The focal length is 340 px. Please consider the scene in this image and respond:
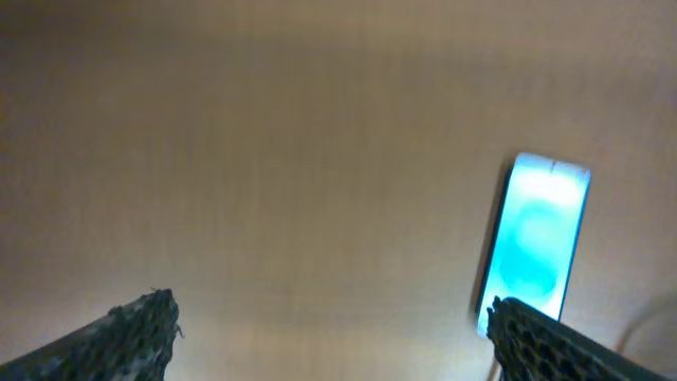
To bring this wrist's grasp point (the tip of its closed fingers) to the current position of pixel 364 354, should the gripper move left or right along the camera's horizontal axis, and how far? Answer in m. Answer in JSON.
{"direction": "right", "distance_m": 0.024}

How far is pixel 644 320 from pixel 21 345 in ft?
1.892

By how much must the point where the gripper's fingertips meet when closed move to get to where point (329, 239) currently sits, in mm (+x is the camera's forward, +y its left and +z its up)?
(222, 8, -11)

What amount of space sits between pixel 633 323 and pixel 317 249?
311 millimetres

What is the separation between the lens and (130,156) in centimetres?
31.2

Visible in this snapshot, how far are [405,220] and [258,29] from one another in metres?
0.226

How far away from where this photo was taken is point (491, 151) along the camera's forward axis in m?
0.326

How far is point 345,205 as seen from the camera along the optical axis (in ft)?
1.047

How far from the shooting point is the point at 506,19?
1.087ft

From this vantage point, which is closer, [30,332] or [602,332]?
[30,332]

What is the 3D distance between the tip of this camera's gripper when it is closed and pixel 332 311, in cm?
23.3

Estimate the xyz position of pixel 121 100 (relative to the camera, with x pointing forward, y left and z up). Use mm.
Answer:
(314, 201, 84)

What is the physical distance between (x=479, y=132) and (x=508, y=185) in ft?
0.185

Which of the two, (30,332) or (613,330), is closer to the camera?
(30,332)

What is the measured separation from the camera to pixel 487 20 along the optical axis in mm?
330

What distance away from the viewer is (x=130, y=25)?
1.037 feet

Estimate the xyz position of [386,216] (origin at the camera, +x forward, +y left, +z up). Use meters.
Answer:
(0.320, -0.044, -0.024)

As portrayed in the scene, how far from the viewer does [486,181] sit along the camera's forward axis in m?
0.325

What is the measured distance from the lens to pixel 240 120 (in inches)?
12.51

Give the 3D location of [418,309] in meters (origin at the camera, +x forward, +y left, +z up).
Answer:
(0.319, -0.074, -0.110)

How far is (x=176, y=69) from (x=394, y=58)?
8.03 inches

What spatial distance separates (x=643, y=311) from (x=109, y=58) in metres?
0.559

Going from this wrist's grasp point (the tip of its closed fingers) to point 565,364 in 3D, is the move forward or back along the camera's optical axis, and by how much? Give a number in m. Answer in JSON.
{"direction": "back", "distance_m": 0.027}

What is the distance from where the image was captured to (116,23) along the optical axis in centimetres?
31.6
